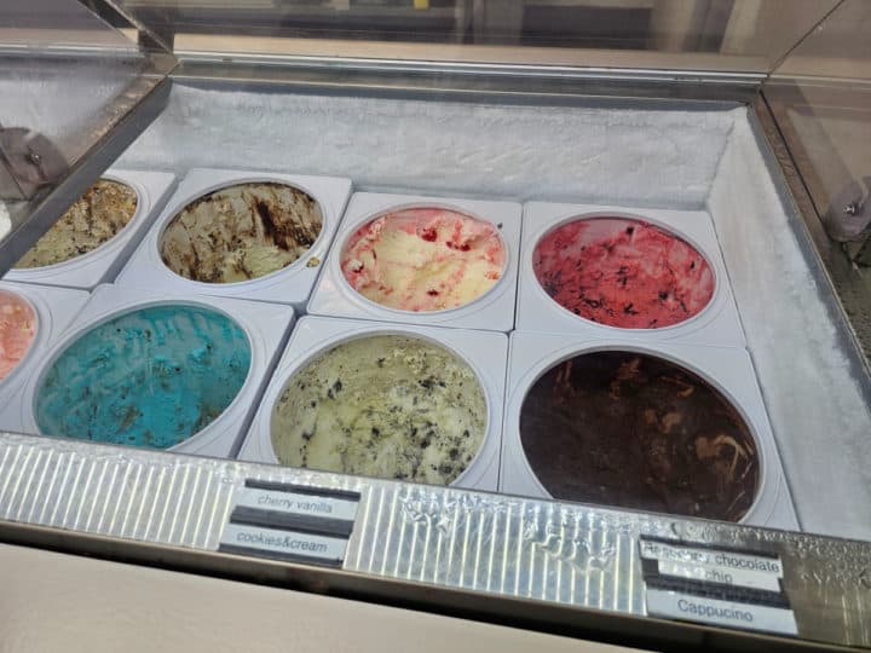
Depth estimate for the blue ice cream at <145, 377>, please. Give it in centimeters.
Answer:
81.3
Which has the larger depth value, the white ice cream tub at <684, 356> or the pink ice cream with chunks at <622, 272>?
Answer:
pink ice cream with chunks
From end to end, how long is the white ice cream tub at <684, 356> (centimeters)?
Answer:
24.8
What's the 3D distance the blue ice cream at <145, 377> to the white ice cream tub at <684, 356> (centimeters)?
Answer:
54.9
